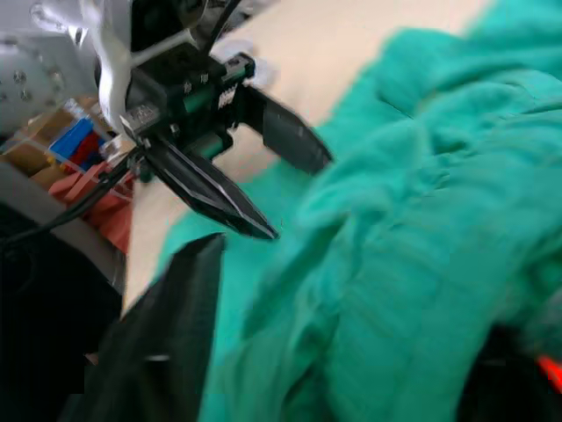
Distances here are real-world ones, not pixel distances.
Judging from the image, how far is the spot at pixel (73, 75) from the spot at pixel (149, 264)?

They're about 14.0 cm apart.

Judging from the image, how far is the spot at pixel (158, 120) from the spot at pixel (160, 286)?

They're about 9.7 cm apart.

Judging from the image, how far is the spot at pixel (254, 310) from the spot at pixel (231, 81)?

They're about 11.3 cm apart.

